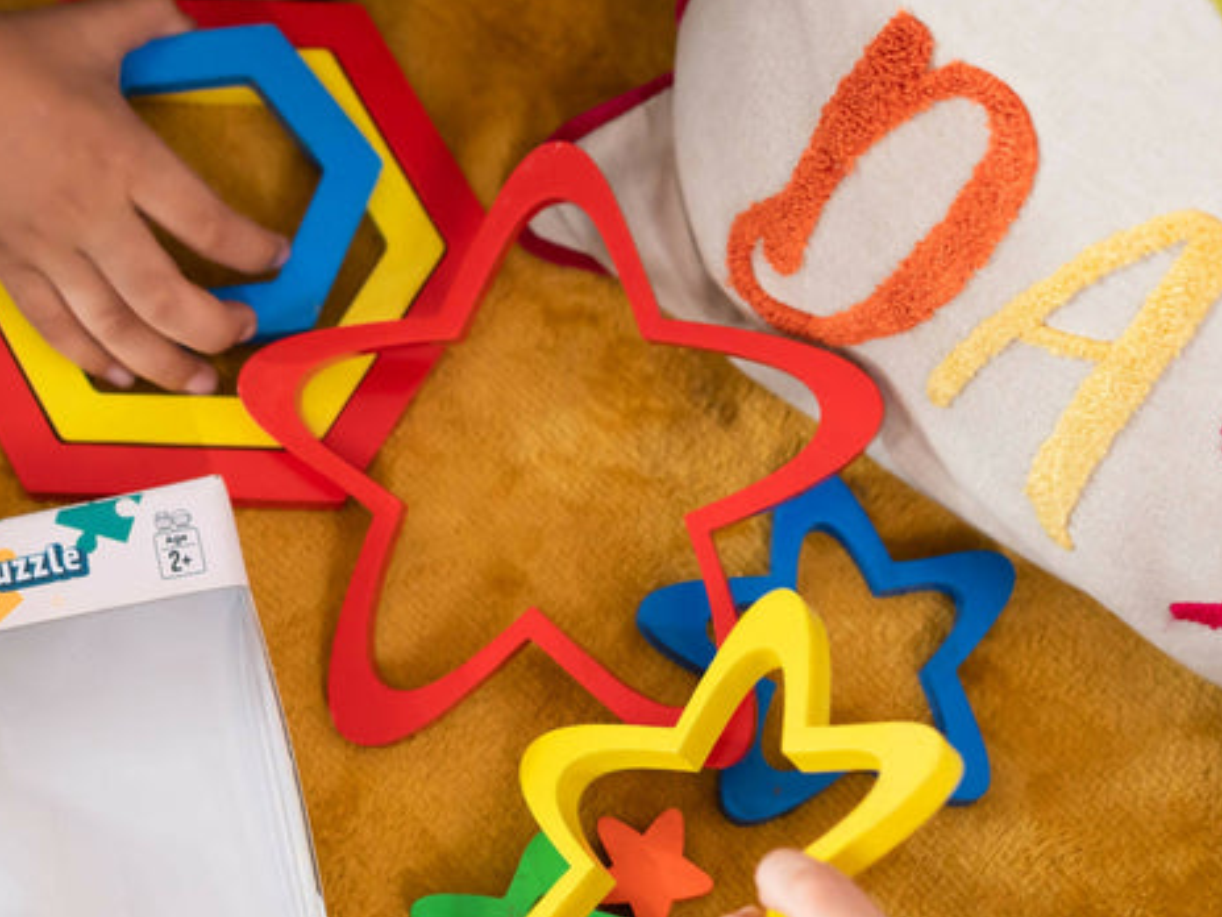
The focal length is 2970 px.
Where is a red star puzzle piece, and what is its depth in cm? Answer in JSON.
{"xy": [451, 322], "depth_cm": 82.3}
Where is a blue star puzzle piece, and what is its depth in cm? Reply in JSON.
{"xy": [883, 581], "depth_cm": 82.6}
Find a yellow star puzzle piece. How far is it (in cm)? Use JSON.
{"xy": [688, 749], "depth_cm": 75.5}
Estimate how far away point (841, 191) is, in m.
0.755
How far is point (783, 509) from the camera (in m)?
0.830
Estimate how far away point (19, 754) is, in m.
0.778
